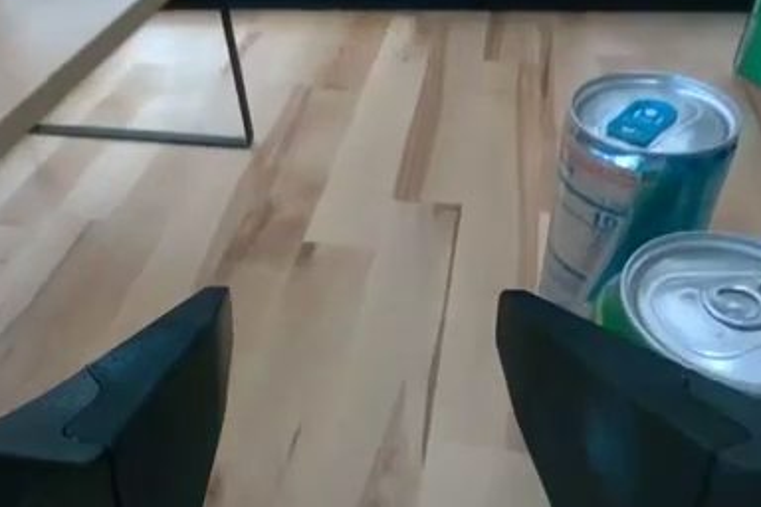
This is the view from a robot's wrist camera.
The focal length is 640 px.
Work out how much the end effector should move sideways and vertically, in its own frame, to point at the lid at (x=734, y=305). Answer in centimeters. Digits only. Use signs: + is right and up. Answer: +9.7, -2.3
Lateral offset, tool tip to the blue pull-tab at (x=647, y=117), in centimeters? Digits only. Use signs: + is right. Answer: +10.0
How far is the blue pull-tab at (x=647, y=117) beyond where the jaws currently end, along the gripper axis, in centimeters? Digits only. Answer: 11.0
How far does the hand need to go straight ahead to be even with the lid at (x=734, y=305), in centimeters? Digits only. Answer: 4.5
